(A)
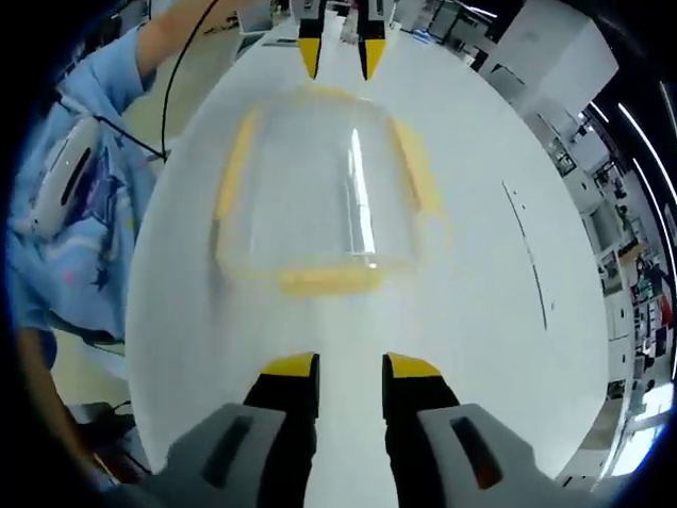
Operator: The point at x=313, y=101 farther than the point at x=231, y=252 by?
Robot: 114 millimetres.
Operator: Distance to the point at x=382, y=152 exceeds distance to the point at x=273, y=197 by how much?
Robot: 60 millimetres.
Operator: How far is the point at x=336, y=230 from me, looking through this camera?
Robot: 223 millimetres.
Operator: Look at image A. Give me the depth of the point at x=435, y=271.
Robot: 229 millimetres.
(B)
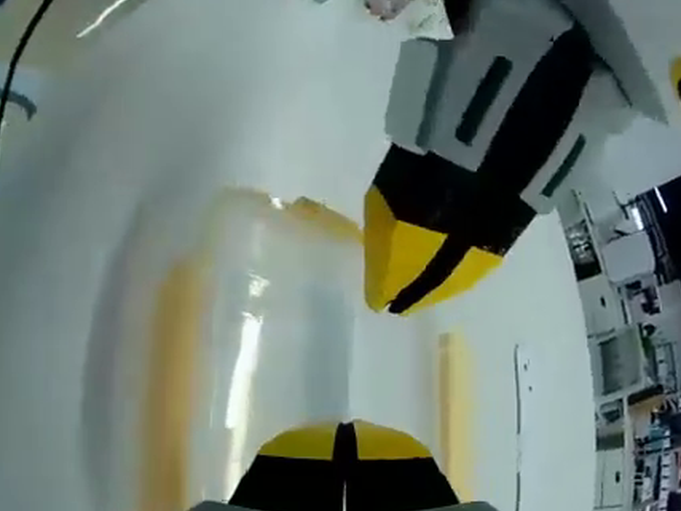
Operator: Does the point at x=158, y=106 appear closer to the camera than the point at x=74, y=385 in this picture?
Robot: Nope.
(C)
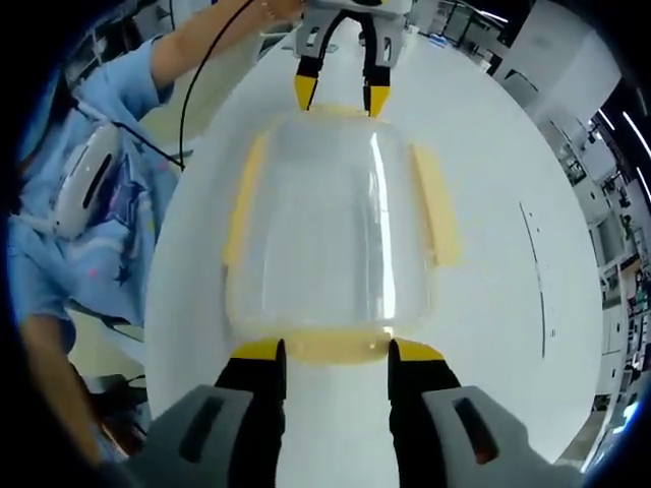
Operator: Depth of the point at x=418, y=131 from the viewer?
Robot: 310 millimetres.
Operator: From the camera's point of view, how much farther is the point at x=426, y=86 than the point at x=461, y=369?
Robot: 221 millimetres.
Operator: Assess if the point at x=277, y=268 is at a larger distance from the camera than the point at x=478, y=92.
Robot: Nope.
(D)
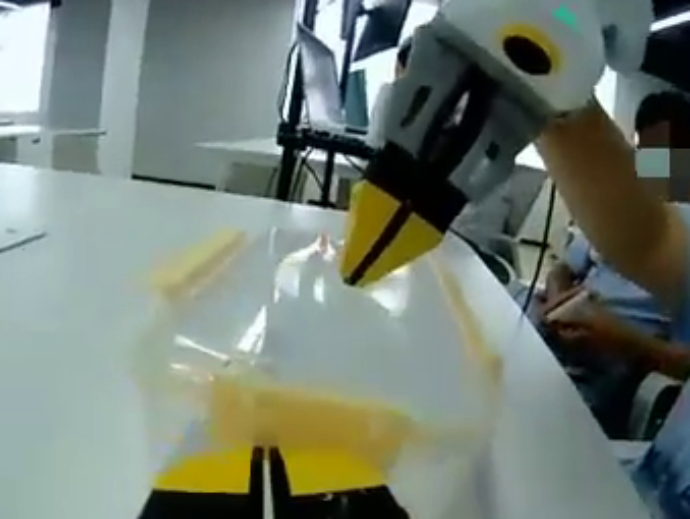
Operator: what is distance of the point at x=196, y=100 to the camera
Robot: 4605 millimetres.
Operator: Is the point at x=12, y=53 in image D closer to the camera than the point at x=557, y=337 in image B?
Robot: Nope.
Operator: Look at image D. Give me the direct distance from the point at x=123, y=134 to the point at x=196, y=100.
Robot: 992 millimetres.
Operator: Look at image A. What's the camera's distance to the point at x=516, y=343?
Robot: 215 millimetres.
